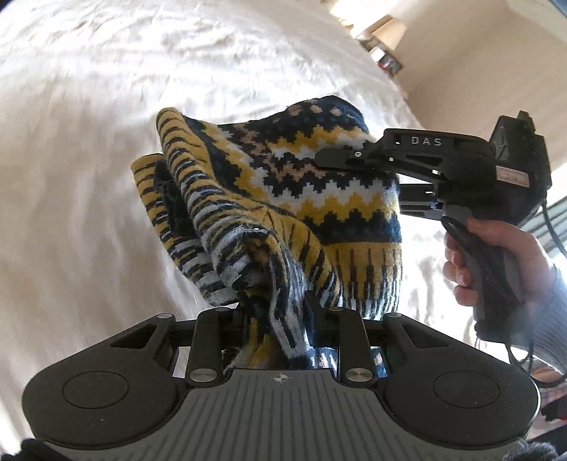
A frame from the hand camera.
How far from the camera would you say the cream wrinkled bedcover at x=89, y=160 is in millimetres?
174 millimeters
Does the spot at pixel x=234, y=319 sit beyond the 210 millimeters mark from the camera? Answer yes or no.
No
i need the depth for the spot at pixel x=77, y=254
Give it in millimetres.
146 millimeters
camera to the spot at pixel x=190, y=101 distance pls
Give it in millimetres.
275 millimeters
So which is further, the spot at pixel x=355, y=75 or the spot at pixel x=234, y=322?
The spot at pixel x=355, y=75
Is the spot at pixel x=289, y=46 further away from the camera than the spot at pixel x=133, y=297? Answer yes or no.
Yes
